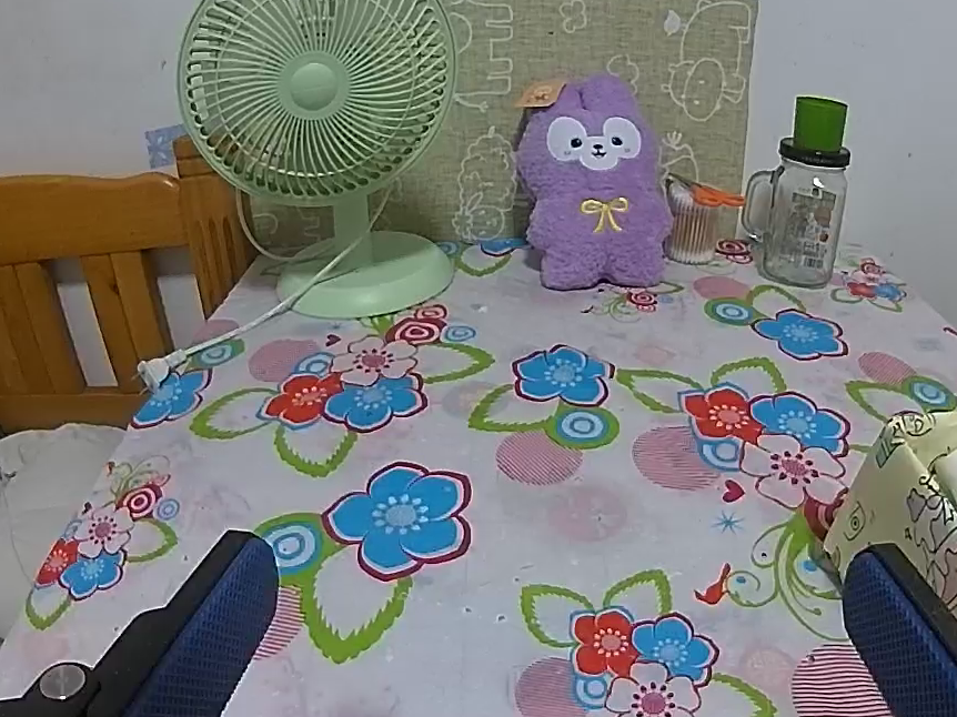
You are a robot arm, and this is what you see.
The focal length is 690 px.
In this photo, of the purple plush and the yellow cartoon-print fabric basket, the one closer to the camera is the yellow cartoon-print fabric basket.
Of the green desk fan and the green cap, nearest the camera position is the green desk fan.
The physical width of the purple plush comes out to 124 mm.
